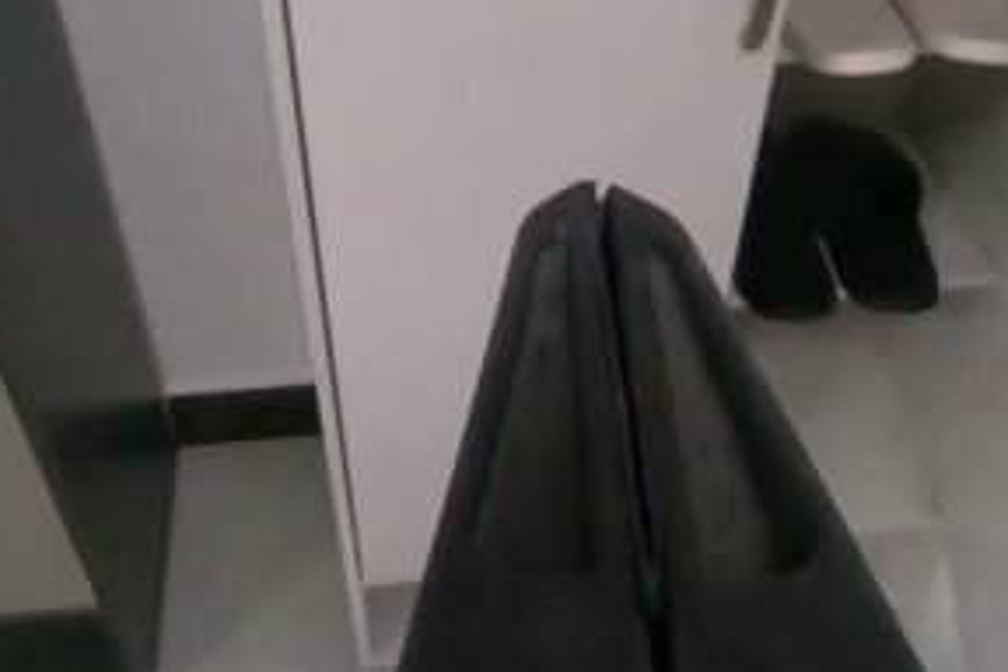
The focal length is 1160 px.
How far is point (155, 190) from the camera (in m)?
0.973
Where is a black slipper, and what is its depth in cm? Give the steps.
Pixel: (855, 176)
Edges: (822, 237), (923, 188)
Span in the image = sqrt((923 - 822)^2 + (237 - 188)^2) = 112 px
Real span: about 9.0 cm
Depth = focal length * real span / span in the image = 1160 * 9.0 / 112 = 93.2 cm
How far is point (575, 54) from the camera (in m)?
0.583
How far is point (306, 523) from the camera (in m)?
1.122
